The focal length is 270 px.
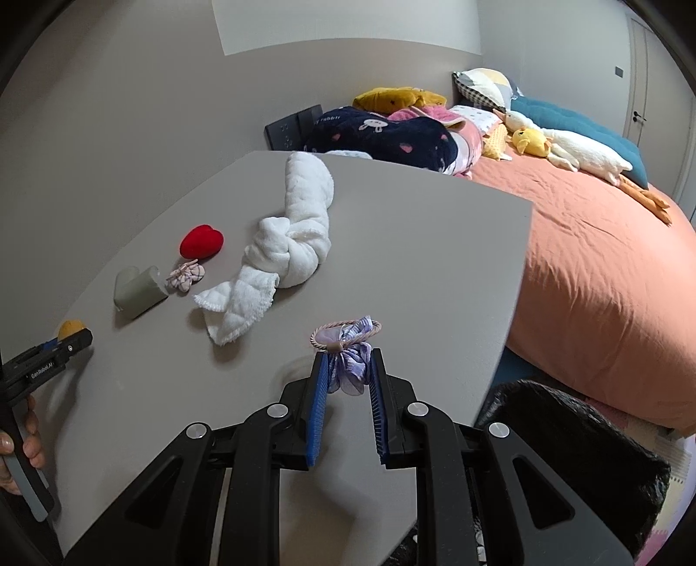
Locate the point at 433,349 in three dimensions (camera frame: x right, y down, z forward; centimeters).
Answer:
(5.2, 3.4, 15.6)

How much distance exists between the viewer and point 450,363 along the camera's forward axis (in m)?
0.148

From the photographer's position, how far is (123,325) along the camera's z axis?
20.6 centimetres

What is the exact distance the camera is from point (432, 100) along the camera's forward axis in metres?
0.603

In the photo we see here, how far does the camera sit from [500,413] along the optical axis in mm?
180

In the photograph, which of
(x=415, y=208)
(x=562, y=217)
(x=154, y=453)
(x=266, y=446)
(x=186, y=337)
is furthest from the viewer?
(x=562, y=217)

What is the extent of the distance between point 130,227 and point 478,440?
1.607 feet

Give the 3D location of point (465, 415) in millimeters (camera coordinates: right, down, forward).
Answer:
(65, 68, 127)

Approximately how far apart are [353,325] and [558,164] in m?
1.342

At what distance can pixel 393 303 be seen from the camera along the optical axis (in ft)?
0.593

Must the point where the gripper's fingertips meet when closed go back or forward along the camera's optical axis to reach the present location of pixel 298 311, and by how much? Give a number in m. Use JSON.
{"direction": "forward", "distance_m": 0.059}

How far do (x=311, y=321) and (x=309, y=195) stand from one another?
104 millimetres

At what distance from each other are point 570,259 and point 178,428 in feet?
2.763

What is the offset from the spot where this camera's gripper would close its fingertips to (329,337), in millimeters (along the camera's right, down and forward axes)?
(-11, -14, 7)

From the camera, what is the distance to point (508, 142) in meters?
0.991

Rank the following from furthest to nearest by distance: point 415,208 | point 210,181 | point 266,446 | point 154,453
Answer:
1. point 210,181
2. point 415,208
3. point 154,453
4. point 266,446

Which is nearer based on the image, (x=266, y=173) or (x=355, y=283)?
(x=355, y=283)

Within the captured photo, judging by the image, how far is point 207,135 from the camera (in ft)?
1.182

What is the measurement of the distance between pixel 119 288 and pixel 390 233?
0.272m

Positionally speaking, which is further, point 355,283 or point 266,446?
point 355,283

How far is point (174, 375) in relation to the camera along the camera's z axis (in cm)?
16.5

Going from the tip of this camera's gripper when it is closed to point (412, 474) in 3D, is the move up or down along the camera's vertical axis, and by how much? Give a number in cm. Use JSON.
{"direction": "down", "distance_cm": 5.7}

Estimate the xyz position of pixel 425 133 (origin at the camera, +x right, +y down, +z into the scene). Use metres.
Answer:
(0.139, -0.286, 0.406)

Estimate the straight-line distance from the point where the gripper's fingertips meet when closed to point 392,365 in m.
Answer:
0.035

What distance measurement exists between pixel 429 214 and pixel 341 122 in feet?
1.138

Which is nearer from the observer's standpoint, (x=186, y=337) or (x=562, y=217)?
(x=186, y=337)

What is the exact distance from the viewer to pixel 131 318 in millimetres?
205
